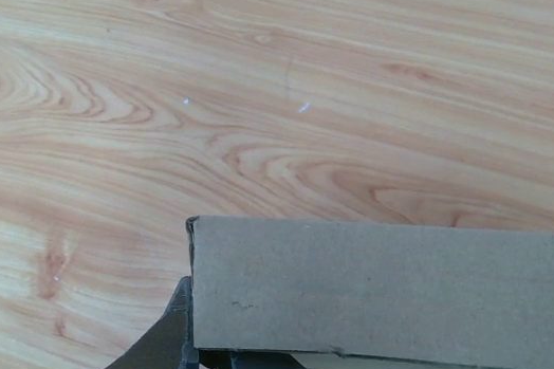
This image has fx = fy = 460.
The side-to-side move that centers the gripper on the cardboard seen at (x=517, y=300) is 5.8 centimetres right.
